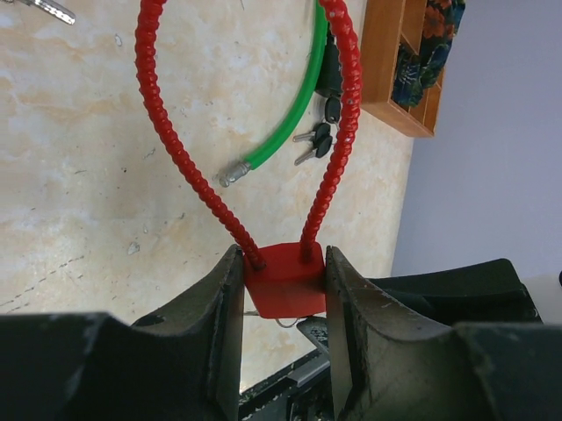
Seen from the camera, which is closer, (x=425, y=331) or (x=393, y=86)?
(x=425, y=331)

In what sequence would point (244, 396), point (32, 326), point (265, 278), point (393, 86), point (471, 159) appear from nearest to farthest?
1. point (32, 326)
2. point (265, 278)
3. point (244, 396)
4. point (393, 86)
5. point (471, 159)

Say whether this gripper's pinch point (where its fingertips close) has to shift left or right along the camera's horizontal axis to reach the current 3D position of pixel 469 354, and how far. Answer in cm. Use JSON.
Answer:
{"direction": "right", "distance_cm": 1.7}

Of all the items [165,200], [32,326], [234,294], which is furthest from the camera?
[165,200]

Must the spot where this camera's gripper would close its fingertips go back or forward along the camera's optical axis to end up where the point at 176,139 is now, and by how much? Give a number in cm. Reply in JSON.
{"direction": "back", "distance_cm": 4.2}

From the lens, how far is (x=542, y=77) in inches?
24.77

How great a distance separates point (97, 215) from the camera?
0.207m

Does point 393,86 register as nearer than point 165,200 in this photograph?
No

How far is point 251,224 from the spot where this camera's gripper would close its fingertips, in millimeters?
182

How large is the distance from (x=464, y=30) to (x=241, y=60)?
0.640m

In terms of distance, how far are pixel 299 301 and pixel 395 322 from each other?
74 mm

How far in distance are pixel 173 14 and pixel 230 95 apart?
2.78 inches

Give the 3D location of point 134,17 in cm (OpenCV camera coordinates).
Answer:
(-9.1, -11.7, 20.6)

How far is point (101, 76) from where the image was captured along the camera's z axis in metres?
0.196

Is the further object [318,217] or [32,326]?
[318,217]

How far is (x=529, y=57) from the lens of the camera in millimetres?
641

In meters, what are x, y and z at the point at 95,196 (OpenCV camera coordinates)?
(-0.115, -0.009, 0.205)

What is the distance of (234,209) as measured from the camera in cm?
30.5

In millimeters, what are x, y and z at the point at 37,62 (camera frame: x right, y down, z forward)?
(-125, -75, 171)

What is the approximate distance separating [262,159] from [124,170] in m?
0.125

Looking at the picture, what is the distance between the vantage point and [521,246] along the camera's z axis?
63.7 cm

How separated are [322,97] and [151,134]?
0.223 metres

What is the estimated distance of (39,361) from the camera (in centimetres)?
3.3

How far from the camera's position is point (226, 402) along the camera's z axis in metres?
0.093

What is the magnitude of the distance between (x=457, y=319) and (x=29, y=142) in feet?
0.828

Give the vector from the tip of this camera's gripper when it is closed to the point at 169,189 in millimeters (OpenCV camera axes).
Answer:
(-85, -34, 97)

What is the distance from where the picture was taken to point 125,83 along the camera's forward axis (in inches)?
8.19
